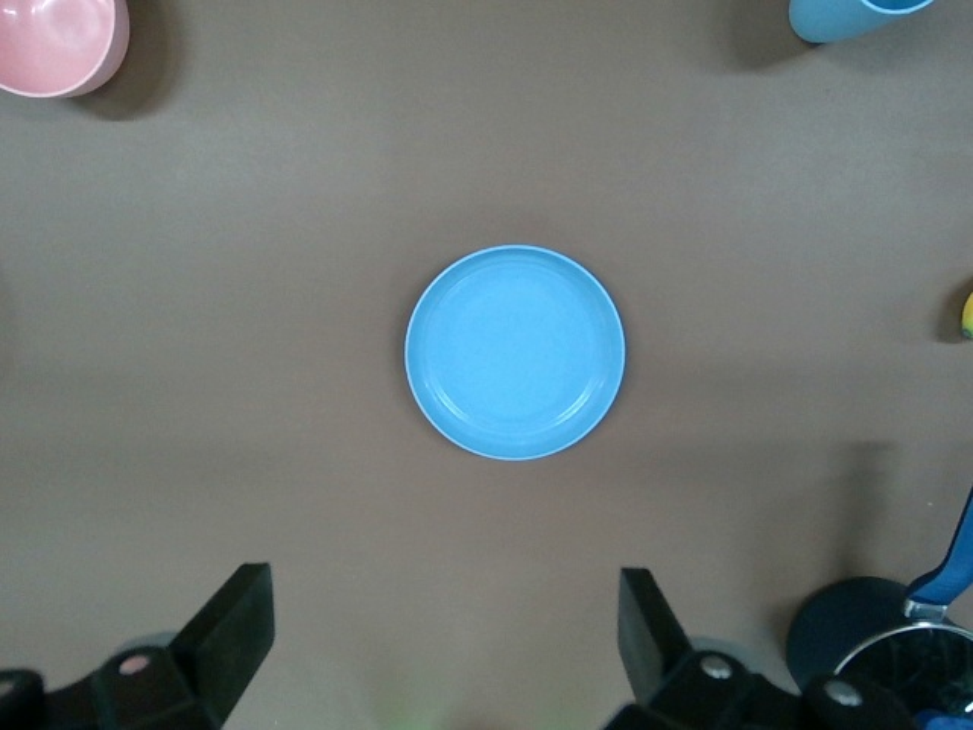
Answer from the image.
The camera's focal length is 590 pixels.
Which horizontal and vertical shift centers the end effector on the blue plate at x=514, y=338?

Right by 3.7 centimeters and up by 4.2 centimeters

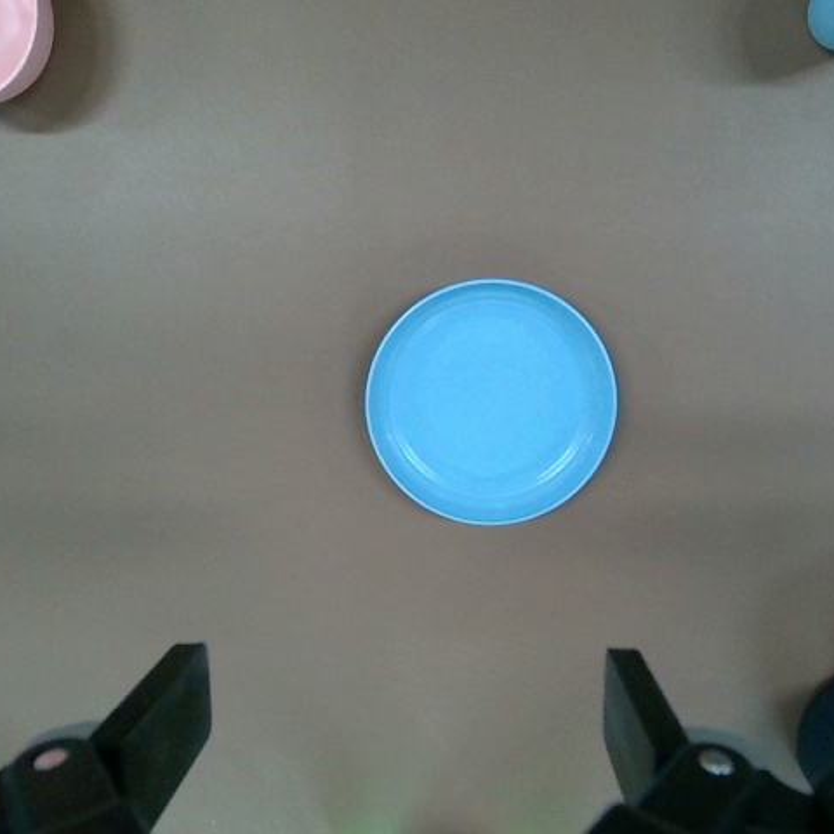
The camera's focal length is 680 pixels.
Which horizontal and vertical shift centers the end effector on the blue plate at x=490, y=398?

Right by 4.1 centimeters and up by 3.2 centimeters

